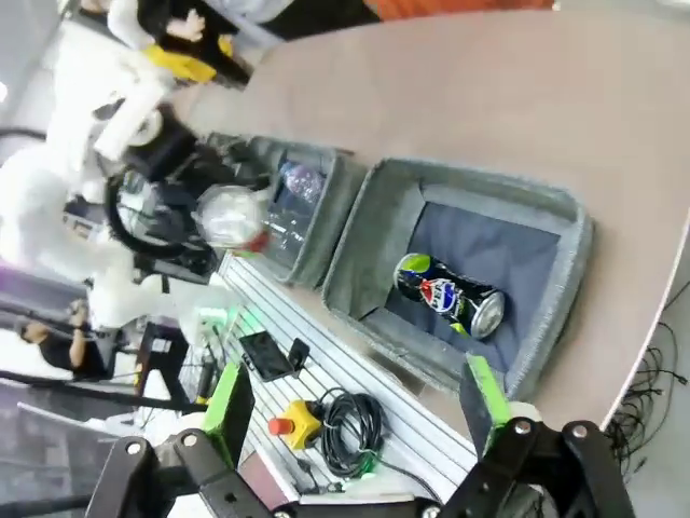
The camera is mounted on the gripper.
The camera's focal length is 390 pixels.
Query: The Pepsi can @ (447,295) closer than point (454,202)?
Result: Yes.
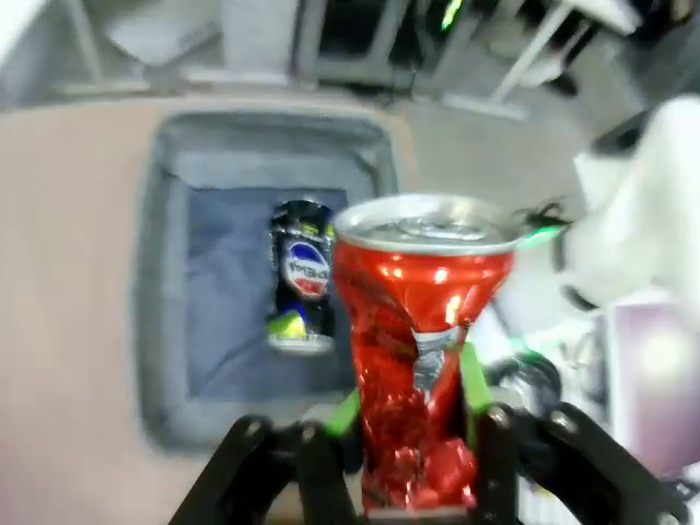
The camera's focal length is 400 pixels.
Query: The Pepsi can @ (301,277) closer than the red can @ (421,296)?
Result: No.
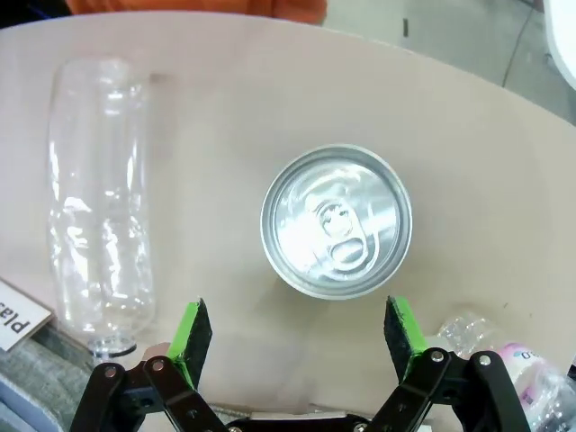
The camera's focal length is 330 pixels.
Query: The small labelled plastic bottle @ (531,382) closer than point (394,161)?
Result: Yes.
